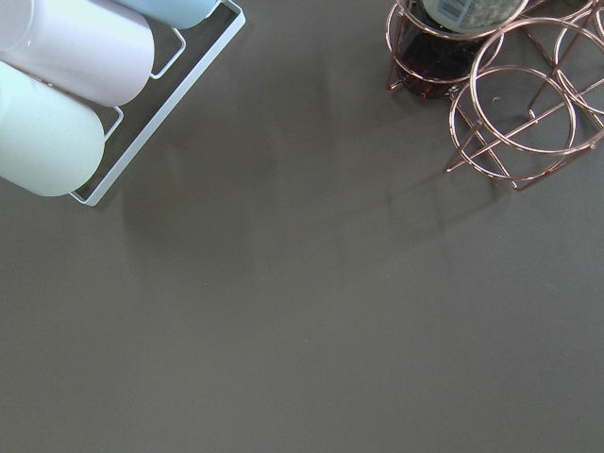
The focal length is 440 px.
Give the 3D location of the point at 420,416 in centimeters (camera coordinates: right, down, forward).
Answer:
(9.3, 14.9, 34.7)

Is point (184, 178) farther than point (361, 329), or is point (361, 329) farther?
point (184, 178)

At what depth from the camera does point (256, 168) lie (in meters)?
0.392

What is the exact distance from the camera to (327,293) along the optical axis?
1.211ft

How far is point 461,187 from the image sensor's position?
0.371m

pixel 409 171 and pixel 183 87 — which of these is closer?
pixel 409 171

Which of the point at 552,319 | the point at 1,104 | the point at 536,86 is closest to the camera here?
the point at 1,104

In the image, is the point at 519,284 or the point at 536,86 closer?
the point at 519,284

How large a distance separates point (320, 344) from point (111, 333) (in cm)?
18.3

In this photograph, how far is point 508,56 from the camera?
0.382m

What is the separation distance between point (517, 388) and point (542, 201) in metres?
0.152

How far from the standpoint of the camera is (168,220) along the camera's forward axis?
39.3cm

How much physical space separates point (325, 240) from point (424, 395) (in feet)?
0.486

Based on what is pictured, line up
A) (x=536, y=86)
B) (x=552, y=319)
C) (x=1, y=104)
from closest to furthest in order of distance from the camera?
(x=1, y=104) → (x=552, y=319) → (x=536, y=86)

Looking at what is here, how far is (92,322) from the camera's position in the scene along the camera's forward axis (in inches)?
15.22

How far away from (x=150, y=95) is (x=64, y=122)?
0.138m

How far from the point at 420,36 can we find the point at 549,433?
312 millimetres

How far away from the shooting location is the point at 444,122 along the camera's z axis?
14.97 inches

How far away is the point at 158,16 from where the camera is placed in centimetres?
31.6

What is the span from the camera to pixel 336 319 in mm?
365

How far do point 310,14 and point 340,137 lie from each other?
0.123m

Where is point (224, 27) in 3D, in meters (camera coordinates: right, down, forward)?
(-0.074, -0.189, 0.412)

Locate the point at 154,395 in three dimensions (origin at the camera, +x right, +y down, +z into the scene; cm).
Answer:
(-12.6, 14.1, 37.2)
